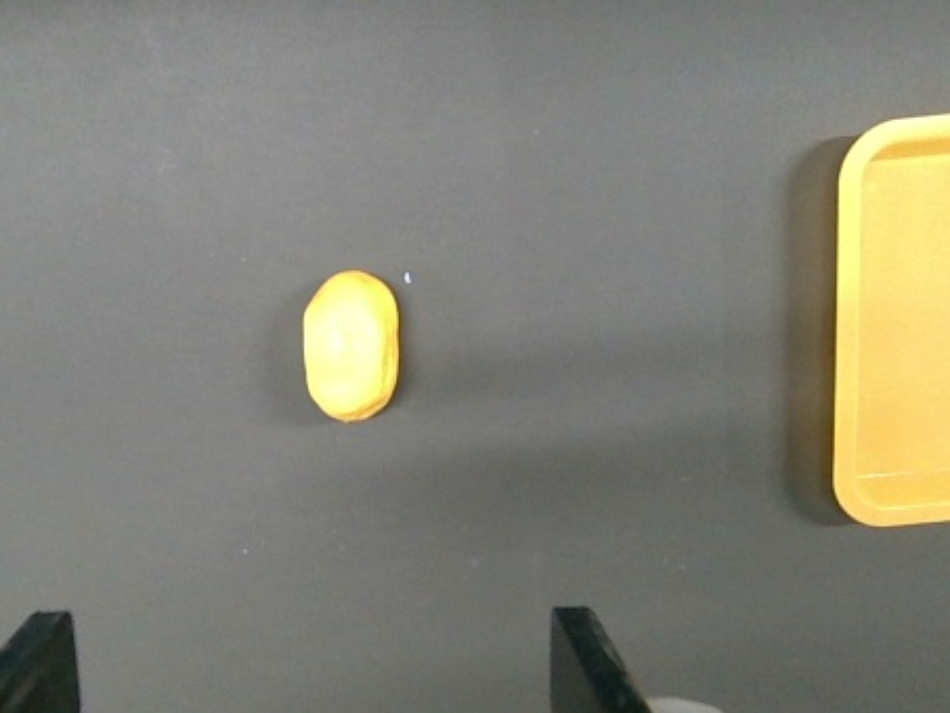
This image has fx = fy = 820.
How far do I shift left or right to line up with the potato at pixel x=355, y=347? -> 0.3 centimeters right
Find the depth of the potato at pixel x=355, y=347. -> 48.9 centimeters
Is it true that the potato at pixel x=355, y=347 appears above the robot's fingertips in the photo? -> Yes
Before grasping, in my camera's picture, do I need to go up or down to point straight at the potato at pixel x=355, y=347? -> Up
